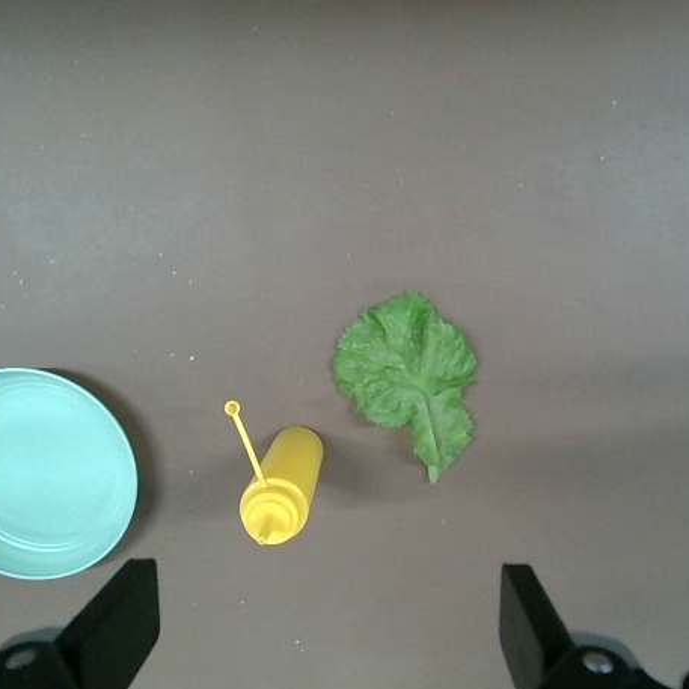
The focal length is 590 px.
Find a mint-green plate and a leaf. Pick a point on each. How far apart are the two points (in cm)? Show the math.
Mint-green plate: at (26, 463), depth ≈ 54.1 cm
Leaf: at (404, 362), depth ≈ 52.0 cm
Difference in the image plane ≈ 36.4 cm
Depth difference = 54.1 - 52.0 = 2.1 cm
Distance = √(difference in the image plane² + depth difference²) = √(36.4² + 2.1²) = 36.5 cm
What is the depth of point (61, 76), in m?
0.49
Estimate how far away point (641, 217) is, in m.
0.51
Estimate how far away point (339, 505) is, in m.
0.55
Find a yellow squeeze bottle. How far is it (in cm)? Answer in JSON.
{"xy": [276, 498], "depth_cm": 39.4}
